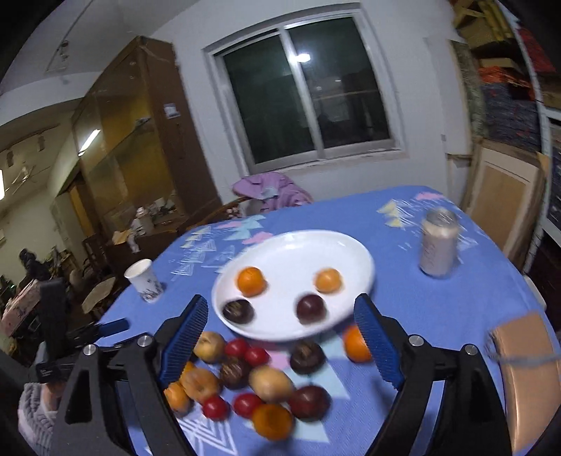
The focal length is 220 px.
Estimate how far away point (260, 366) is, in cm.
22.1
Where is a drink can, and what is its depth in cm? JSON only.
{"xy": [441, 227], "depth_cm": 23.1}
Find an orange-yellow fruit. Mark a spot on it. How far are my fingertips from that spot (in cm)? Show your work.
Where the fingertips would meet: pixel (283, 298), depth ≈ 12.9 cm
Orange-yellow fruit: pixel (250, 281), depth ≈ 33.2 cm
Forward = object depth − fingertip depth = 33.2 − 12.9 = 20.3 cm
Right of the fingertips ≈ -5.1 cm
Down from the fingertips ≈ 2.9 cm
Straight-line distance = √(forward² + right² + down²) = √(20.3² + (-5.1)² + 2.9²) = 21.1 cm
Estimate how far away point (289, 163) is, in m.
1.497
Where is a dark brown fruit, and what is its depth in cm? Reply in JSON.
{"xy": [308, 356], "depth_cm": 20.9}
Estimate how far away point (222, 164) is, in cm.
147.0
